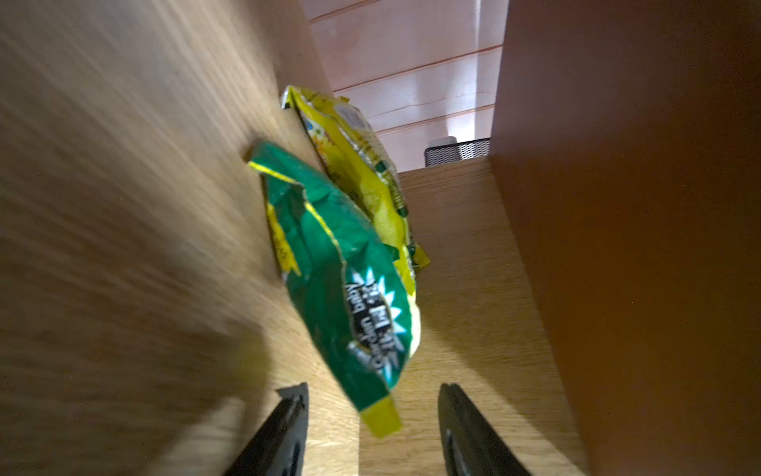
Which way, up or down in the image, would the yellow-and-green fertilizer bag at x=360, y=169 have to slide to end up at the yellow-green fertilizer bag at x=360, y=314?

down

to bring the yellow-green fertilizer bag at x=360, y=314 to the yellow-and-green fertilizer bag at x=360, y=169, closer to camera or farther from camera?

farther

